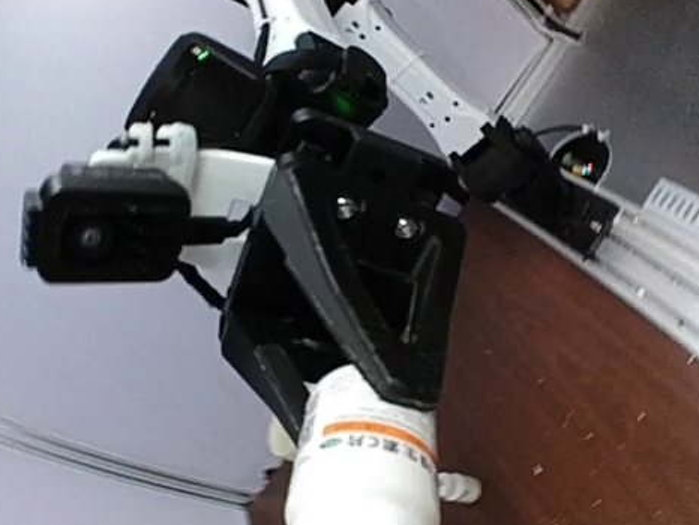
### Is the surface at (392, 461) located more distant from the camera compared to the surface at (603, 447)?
no

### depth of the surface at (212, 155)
17 centimetres

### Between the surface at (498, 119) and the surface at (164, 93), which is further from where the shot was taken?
the surface at (498, 119)

